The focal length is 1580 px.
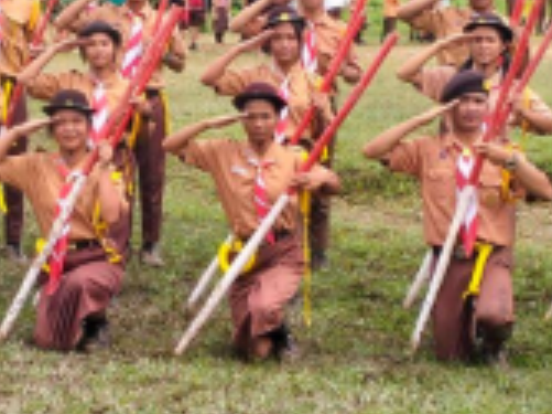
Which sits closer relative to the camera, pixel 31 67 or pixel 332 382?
pixel 332 382

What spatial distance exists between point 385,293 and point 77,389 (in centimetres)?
323

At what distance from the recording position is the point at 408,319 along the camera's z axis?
358 inches

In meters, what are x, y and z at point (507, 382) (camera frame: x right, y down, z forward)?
(1.07, 0.81, 7.45)

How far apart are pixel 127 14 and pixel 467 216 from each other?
130 inches

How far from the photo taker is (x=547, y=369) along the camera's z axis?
7.85 metres

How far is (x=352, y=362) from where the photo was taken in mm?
7910

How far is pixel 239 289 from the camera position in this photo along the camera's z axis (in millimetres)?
8017

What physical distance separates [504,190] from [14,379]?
2.61 meters

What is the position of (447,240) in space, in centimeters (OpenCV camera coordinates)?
(85, 16, 797)

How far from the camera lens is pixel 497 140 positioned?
8.15 metres

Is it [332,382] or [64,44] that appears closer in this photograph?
[332,382]

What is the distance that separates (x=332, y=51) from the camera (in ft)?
33.8

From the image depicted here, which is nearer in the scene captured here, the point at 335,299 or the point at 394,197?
the point at 335,299

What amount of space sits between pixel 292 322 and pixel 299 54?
5.90 feet

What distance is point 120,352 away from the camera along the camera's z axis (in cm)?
797

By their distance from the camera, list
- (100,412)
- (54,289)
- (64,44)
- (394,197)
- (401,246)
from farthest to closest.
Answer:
(394,197), (401,246), (64,44), (54,289), (100,412)

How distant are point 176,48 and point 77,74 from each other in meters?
0.69

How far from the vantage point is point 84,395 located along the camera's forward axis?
690 cm

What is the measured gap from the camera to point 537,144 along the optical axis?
15.5 metres

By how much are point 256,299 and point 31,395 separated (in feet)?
4.51

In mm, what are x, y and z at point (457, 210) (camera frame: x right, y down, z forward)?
(900, 15, 7966)

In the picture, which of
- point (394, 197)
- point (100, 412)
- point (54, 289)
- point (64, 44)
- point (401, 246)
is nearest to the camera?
point (100, 412)
